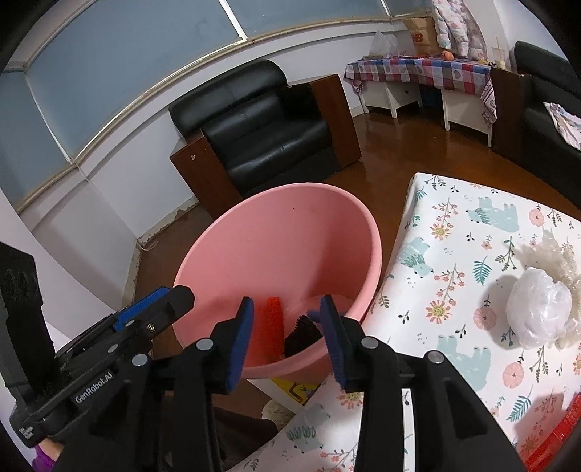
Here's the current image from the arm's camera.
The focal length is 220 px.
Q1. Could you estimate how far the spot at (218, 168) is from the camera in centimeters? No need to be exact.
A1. About 93cm

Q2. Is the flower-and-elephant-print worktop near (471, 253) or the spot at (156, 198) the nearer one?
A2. The flower-and-elephant-print worktop near (471, 253)

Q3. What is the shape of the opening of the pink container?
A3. The opening of the pink container is round.

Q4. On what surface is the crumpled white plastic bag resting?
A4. It is resting on a table surface with a white print of flowers, leaves and elephants.

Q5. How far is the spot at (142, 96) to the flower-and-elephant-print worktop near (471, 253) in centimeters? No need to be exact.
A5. About 180cm

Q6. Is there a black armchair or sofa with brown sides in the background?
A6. Yes, there is.

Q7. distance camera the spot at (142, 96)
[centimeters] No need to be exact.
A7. About 103cm

